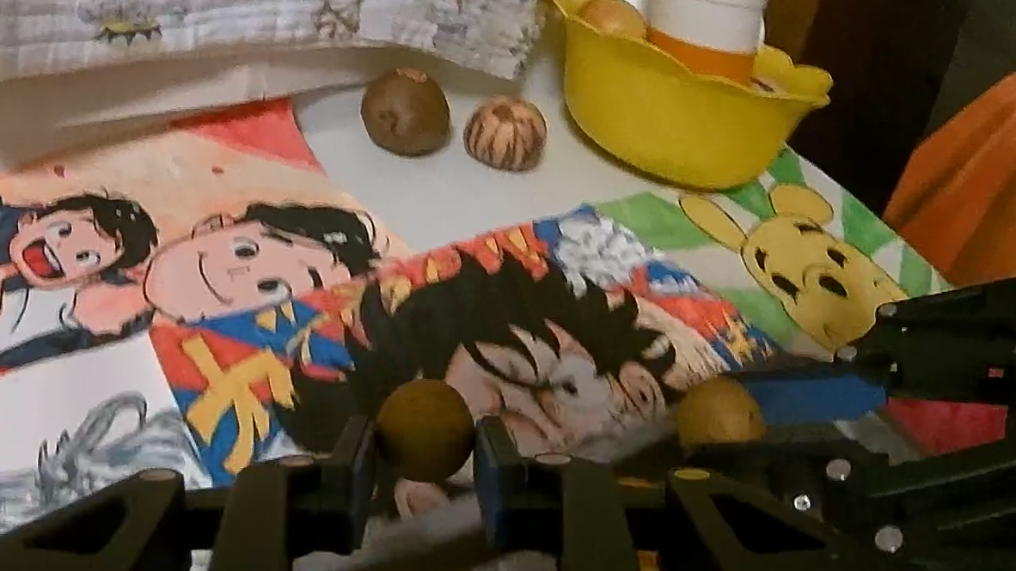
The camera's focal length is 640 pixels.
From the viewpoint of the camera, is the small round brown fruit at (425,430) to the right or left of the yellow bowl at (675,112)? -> Left.
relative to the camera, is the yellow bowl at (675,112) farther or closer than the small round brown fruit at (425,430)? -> Farther.
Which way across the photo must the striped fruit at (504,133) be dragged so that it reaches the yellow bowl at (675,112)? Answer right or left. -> Right.
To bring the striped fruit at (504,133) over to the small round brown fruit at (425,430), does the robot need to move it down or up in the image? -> Down.
